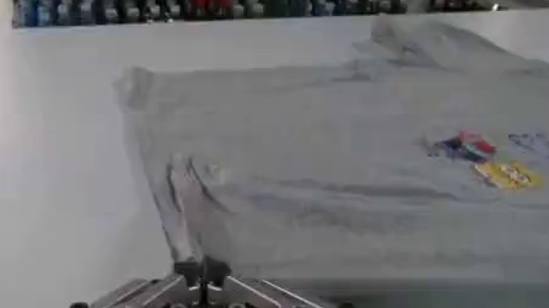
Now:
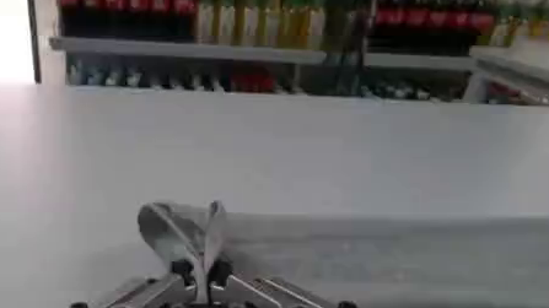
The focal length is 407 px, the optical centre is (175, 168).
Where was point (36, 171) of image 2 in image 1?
[16, 125]
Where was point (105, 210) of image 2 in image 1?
[86, 156]
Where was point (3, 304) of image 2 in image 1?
[19, 246]
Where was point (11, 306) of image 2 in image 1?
[26, 246]
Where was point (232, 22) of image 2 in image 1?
out of view
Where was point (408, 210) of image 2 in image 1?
[343, 129]
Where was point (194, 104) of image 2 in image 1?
[153, 39]
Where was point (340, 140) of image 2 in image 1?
[289, 66]
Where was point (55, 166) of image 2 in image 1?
[33, 118]
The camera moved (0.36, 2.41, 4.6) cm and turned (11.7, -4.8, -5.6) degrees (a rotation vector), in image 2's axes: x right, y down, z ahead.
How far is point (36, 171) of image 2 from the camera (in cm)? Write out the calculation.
Same point in image 1: (16, 125)
Lens distortion: small
With the camera's turn undone = (16, 125) rotated by (-11.7, 4.8, 5.6) degrees = (56, 195)
Shift in y = 195 - 171 = 24 px
Pixels from centre = 195 - 168 = 27 px
Depth = (focal length · move down - pixels from centre · move ahead) / shift = (407 · 2.41 - 27 · 4.6) / 24 = (980.87 - 124.2) / 24 = 856.67 / 24 = 35.7 cm
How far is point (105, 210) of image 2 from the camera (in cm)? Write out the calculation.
Same point in image 1: (86, 156)
Lens distortion: small
With the camera's turn undone = (86, 156) rotated by (-11.7, 4.8, 5.6) degrees = (118, 232)
Shift in y = 232 - 210 = 22 px
Pixels from centre = 232 - 168 = 64 px
Depth = (focal length · move down - pixels from centre · move ahead) / shift = (407 · 2.41 - 64 · 4.6) / 22 = (980.87 - 294.4) / 22 = 686.47 / 22 = 31.2 cm
